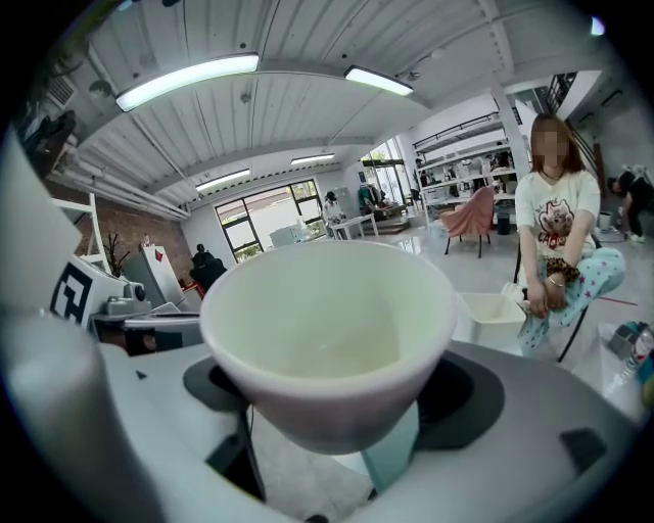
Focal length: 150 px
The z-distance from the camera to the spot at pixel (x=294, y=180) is 4.65 meters.
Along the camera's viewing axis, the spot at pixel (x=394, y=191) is 5.27 meters out.
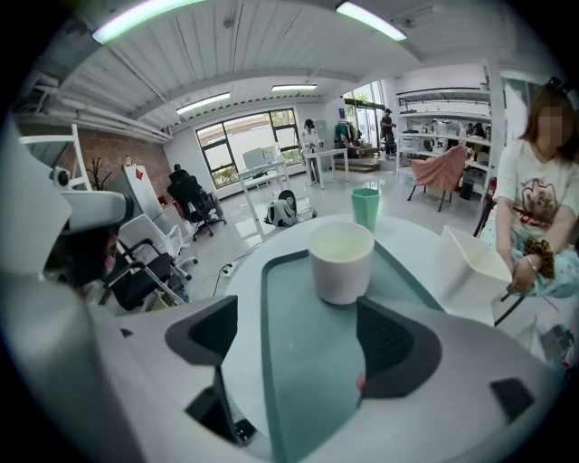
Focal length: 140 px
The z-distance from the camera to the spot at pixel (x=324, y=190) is 2.75 meters.
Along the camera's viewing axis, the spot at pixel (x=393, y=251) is 0.24 meters out.
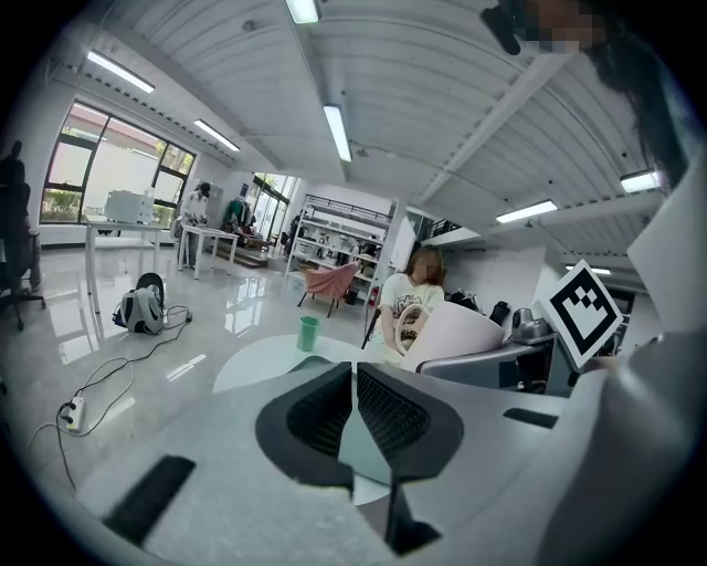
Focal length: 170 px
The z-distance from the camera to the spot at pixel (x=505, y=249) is 3.96 meters.
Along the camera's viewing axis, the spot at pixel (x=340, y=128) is 1.69 meters out.
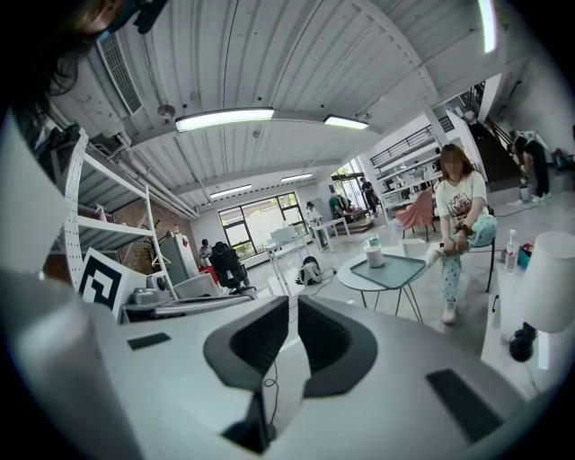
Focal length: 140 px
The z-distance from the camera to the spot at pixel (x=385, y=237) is 2.85 meters.
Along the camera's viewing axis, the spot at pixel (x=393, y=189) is 3.12 meters out.
